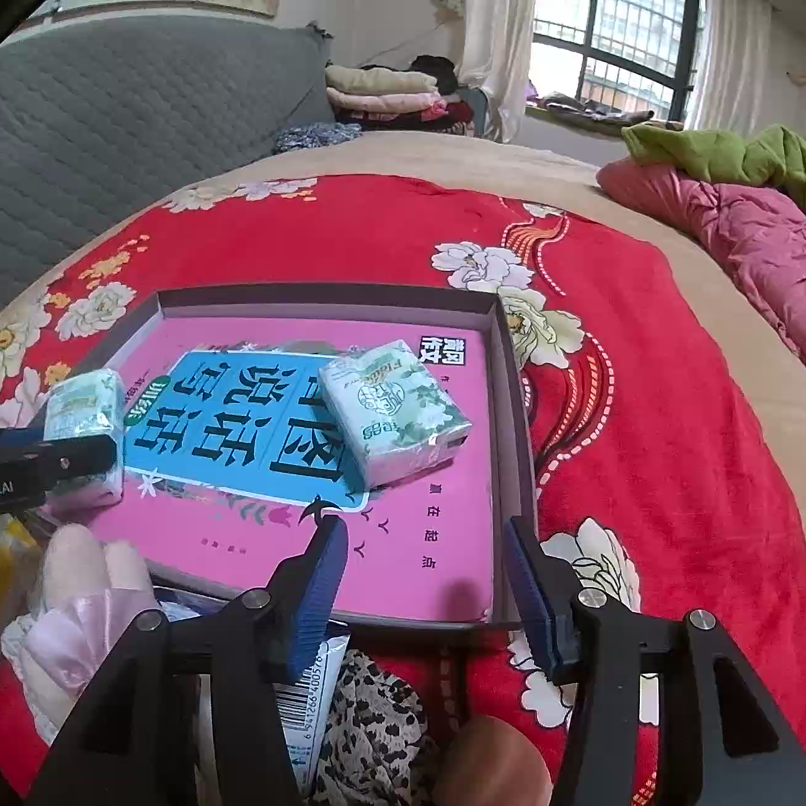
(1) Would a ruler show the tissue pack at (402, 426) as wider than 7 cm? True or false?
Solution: false
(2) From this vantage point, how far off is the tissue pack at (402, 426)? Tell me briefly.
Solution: Close to 17.6 cm.
